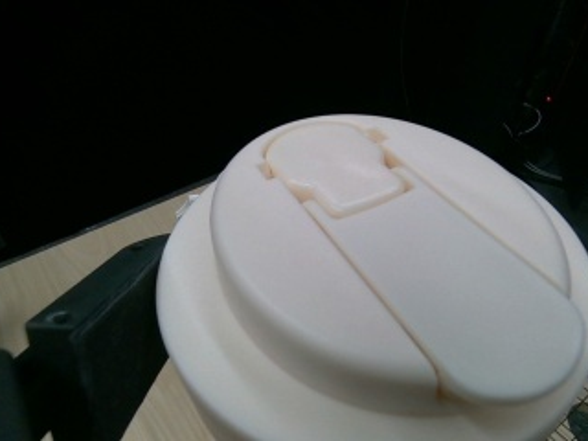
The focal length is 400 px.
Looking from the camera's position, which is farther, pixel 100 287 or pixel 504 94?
pixel 504 94

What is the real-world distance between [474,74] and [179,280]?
160.8 cm

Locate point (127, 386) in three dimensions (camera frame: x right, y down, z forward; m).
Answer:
(-0.029, 0.029, 0.072)

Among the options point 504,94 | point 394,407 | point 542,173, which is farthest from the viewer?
point 542,173

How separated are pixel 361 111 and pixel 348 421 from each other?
151.8 cm

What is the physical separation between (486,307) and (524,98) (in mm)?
1848

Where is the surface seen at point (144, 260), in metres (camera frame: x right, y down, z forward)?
(-0.029, 0.008, 0.079)

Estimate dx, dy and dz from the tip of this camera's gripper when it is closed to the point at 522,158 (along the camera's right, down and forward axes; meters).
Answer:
(1.033, -0.289, 1.641)

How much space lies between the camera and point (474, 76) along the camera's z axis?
1.422m

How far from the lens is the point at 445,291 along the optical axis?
60 millimetres

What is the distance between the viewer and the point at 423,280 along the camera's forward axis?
0.062m

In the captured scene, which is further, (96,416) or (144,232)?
(144,232)

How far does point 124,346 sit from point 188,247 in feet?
0.066

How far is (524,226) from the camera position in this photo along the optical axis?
0.070 meters

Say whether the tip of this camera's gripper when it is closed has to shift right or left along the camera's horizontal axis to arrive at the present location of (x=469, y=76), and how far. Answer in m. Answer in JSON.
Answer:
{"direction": "right", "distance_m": 0.635}

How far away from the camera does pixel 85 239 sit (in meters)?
0.534

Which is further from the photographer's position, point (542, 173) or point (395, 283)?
point (542, 173)

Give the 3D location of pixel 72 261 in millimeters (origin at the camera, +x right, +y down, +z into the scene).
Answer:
(-268, 50, 506)

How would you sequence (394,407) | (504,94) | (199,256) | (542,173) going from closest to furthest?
(394,407), (199,256), (504,94), (542,173)

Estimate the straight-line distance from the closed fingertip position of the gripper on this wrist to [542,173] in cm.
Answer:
201.5

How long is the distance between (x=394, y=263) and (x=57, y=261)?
53.8 centimetres

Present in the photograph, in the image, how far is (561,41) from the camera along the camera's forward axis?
155.5 cm

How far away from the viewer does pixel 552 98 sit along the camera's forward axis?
1.705 m

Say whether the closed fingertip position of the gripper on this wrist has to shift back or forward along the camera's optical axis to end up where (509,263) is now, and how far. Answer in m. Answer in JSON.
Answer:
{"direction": "back", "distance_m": 0.048}

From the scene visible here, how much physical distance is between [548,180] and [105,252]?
187.1 cm

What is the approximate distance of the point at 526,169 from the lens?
1.796 m

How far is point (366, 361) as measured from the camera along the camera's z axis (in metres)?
0.053
